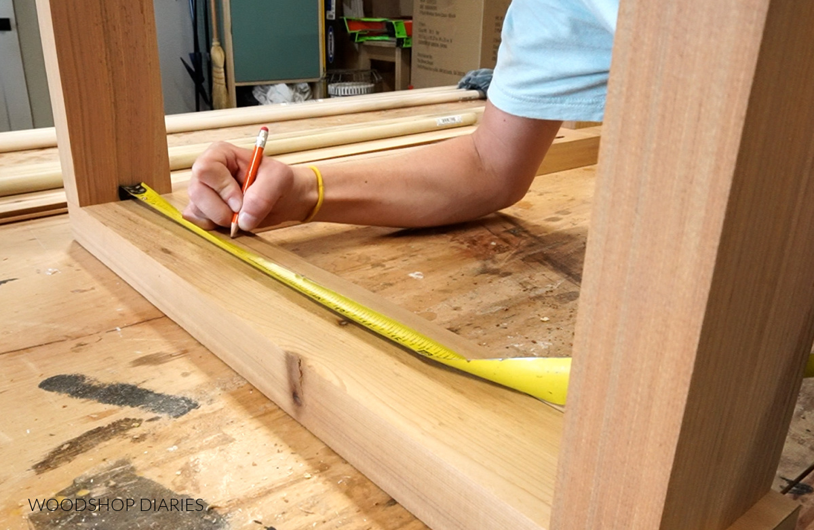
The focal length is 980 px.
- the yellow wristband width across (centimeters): 0.7
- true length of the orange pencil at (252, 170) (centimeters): 11.4
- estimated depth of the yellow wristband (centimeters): 103.0
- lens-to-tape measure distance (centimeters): 70.5
